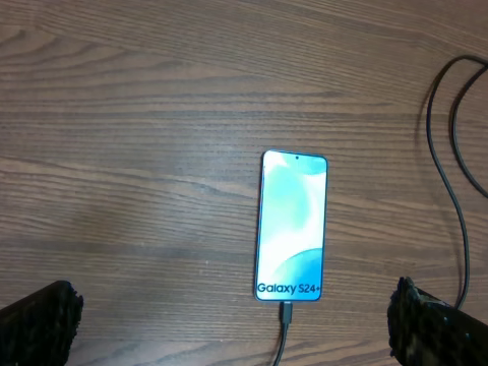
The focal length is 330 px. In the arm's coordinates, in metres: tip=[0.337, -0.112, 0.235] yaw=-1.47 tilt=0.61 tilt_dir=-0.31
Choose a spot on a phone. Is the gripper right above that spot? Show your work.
Phone: at (289, 276)
Where the gripper would land: (171, 239)
Error right in the image ≈ 0.122 m
Error up in the image ≈ -0.038 m
Image right, in the arm's axes = (cos(yaw), sin(yaw)) = (cos(-1.47), sin(-1.47)) = (0.101, -0.995)
Image up, in the arm's axes = (-sin(yaw), cos(yaw)) = (0.995, 0.101)
Move = error right · image right + error up · image up = 0.122 · (0.101, -0.995) + (-0.038) · (0.995, 0.101) = (-0.025, -0.125) m
Goal = tip + move = (0.337, -0.112) + (-0.025, -0.125) = (0.312, -0.237) m
Length of the move = √((-0.025)² + (-0.125)²) = 0.127 m
Lined up (within 0.02 m)? 0.127 ≥ 0.02, so no
